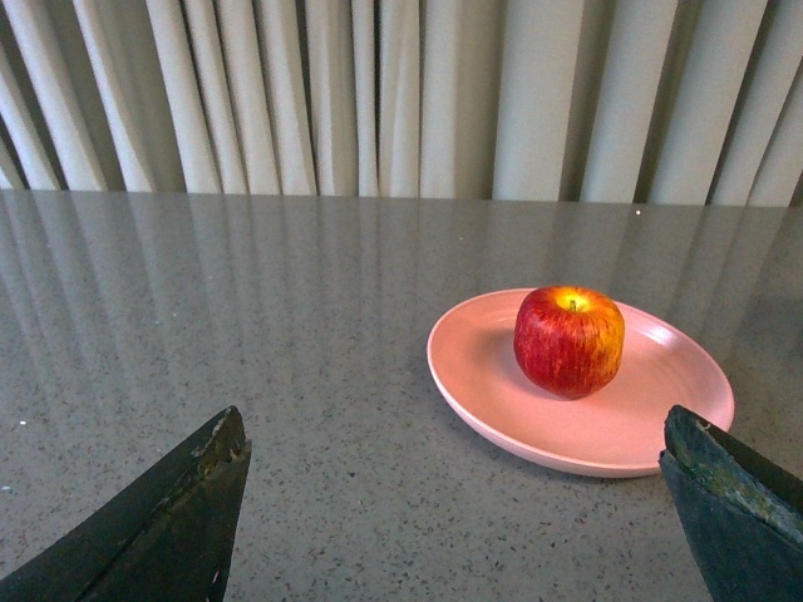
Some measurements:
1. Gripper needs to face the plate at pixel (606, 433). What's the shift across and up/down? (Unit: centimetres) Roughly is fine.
right: 12 centimeters, then down: 15 centimeters
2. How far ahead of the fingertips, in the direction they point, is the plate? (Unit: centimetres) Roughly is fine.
around 15 centimeters
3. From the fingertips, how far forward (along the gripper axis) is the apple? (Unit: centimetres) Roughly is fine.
around 18 centimeters
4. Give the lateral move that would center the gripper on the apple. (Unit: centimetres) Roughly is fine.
right: 9 centimeters
